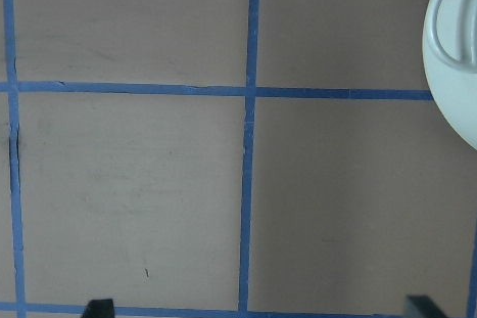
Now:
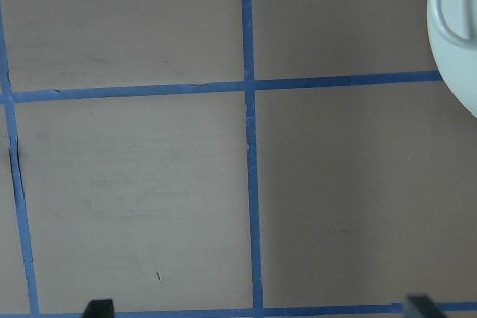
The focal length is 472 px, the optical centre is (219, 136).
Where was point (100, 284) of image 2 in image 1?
[88, 277]
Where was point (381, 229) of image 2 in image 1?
[367, 240]
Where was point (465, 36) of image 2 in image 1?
[457, 58]
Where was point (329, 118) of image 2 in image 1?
[324, 128]
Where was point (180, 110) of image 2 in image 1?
[180, 111]
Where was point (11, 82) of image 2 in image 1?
[17, 70]
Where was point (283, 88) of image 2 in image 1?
[282, 96]
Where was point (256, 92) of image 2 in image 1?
[256, 99]
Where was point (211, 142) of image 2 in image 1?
[209, 144]
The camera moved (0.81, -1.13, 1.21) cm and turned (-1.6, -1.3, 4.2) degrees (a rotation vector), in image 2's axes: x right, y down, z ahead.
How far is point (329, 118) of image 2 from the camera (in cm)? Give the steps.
In image 1: (324, 128)
Lens distortion: small
Without the rotation = (324, 128) rotated by (1.6, 1.3, -4.2) degrees = (334, 107)
Shift in y = 107 - 118 = -11 px
Pixels from centre = 107 - 136 = -29 px
Depth = (focal length * move down - pixels from centre * move ahead) / shift = (472 * (-1.13) - (-29) * 1.21) / (-11) = (-533.36 - (-35.09)) / (-11) = -498.27 / (-11) = 45.3 cm
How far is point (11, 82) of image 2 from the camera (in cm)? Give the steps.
In image 1: (17, 70)
Lens distortion: small
Without the rotation = (17, 70) rotated by (1.6, 1.3, -4.2) degrees = (24, 72)
Shift in x = 24 - 11 = 13 px
Pixels from centre = 24 - 219 = -195 px
Depth = (focal length * move right - pixels from centre * move ahead) / shift = (472 * 0.81 - (-195) * 1.21) / 13 = (382.32 - (-235.95)) / 13 = 618.27 / 13 = 47.6 cm
